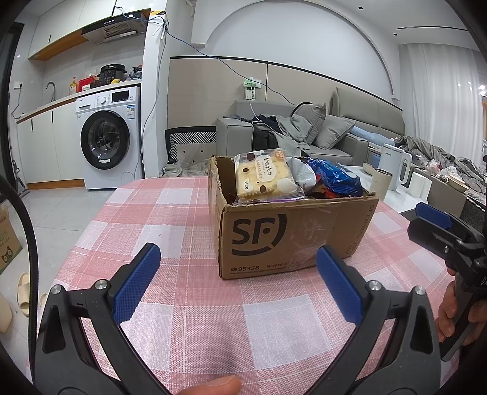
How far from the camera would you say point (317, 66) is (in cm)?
205.4

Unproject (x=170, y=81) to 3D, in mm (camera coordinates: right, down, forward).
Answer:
(-771, -1237, 1767)

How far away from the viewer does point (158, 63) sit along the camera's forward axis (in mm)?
1170

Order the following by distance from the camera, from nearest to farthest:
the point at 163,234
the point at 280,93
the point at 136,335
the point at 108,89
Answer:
the point at 136,335
the point at 163,234
the point at 108,89
the point at 280,93

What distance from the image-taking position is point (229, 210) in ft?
0.563

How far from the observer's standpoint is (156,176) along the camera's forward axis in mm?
1579

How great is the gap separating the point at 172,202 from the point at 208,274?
9.44 inches

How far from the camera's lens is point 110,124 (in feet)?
4.126

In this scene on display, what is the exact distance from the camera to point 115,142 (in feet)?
4.420

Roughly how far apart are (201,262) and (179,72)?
7.100 feet

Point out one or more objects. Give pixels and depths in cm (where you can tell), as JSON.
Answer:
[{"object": "counter", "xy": [170, 213], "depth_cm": 38.3}, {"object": "clear square biscuit packet", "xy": [266, 178]}, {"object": "silvery wrapper", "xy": [300, 175], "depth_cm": 24.1}, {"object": "crinkly blue cookie bag", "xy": [333, 179], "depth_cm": 22.4}, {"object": "cardboard box", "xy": [292, 234], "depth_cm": 19.5}]

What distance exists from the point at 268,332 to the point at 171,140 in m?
2.120

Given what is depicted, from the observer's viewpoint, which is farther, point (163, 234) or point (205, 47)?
point (205, 47)

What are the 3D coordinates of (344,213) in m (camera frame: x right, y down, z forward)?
(0.125, 0.027, 0.195)

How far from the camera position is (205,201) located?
44.2cm

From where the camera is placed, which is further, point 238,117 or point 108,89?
point 238,117

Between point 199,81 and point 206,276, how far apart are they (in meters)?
2.142

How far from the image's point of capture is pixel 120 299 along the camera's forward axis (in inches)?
2.25
